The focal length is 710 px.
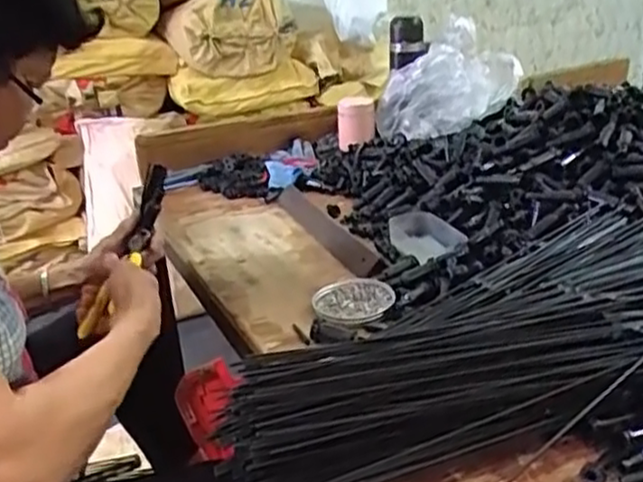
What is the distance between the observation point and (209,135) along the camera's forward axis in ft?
4.077

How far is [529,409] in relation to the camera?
538 mm

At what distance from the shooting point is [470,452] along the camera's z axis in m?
0.535

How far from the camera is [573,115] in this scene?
3.132 feet

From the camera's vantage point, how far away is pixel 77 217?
2.253m

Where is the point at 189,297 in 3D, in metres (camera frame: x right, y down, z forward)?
(-0.391, 0.167, 2.113)

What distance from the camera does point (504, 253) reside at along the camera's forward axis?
0.794 meters

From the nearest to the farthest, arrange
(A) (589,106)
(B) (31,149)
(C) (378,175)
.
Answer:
(A) (589,106), (C) (378,175), (B) (31,149)

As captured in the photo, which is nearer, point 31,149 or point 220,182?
point 220,182

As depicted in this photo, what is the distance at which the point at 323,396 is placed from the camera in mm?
537

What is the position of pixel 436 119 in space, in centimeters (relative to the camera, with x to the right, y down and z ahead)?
(19.9, -21.0, 122.4)

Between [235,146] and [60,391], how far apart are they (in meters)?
0.751

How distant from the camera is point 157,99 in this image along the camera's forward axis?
95.42 inches

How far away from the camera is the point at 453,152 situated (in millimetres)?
1052

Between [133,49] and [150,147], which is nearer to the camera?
[150,147]

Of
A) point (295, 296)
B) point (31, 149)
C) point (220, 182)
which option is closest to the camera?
point (295, 296)

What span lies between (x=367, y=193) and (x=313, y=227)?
125 mm

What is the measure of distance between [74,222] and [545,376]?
196.5cm

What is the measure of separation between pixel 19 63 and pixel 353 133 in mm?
662

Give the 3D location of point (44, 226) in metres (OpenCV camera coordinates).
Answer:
(-0.888, -0.048, 2.298)

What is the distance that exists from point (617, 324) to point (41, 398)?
0.469 metres

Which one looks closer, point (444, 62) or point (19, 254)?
point (444, 62)

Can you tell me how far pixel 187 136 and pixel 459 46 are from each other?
481 millimetres
